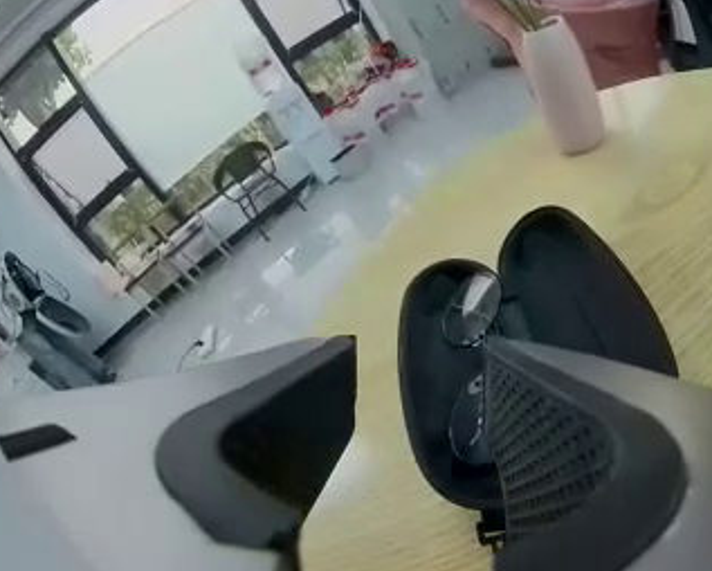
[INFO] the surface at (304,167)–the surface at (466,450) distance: 2.97m
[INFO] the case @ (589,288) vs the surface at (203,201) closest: The case @ (589,288)
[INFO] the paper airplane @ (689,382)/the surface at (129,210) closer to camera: Paper airplane not visible
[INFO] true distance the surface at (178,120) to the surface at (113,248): 1.38m
